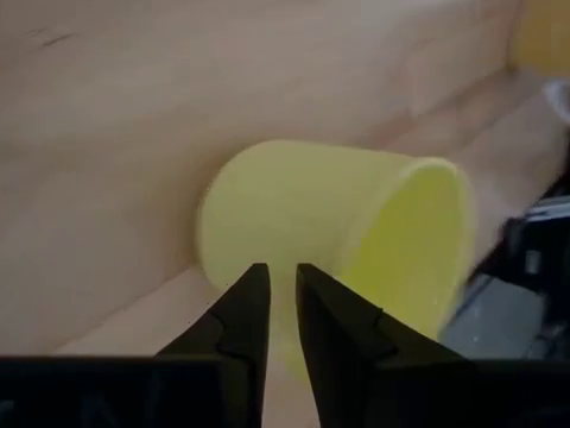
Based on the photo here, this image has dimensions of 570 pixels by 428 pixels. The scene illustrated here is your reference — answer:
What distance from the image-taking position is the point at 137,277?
168 mm

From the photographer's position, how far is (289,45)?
0.193 meters

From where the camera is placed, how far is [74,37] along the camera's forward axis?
0.129 meters

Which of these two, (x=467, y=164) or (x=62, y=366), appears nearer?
(x=62, y=366)

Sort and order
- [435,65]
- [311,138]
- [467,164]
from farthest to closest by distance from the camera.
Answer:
[467,164] → [435,65] → [311,138]

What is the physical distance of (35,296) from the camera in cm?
14.0

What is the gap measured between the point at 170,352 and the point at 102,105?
0.116 metres

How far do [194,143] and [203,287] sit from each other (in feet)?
0.240

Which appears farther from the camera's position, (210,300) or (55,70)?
(210,300)

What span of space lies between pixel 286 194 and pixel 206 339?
88 mm

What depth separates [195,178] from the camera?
0.176 metres

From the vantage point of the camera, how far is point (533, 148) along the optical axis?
1.515 feet

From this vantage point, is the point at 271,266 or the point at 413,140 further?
the point at 413,140

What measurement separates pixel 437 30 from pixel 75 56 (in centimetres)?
24.2

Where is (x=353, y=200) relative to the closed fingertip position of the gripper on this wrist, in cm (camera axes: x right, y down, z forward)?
(2.1, -2.4, 1.3)

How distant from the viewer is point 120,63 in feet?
0.464

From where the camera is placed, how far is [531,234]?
616 mm

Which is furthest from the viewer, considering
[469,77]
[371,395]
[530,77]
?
[530,77]

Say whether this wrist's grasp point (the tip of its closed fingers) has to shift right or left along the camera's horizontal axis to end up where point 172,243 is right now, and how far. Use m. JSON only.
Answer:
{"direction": "left", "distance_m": 0.053}

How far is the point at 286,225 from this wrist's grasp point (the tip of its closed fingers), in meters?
0.032

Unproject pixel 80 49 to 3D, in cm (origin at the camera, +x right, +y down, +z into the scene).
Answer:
(-7.3, -5.9, 13.1)

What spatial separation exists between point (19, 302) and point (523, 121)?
0.467 m

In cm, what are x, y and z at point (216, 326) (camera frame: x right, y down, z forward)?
(-1.2, 2.0, 6.7)

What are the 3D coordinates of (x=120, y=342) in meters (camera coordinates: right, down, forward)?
(-0.076, 0.060, 0.170)

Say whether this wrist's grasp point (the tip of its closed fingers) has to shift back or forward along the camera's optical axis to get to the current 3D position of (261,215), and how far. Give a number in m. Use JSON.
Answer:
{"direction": "forward", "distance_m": 0.038}

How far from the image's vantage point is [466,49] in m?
0.309
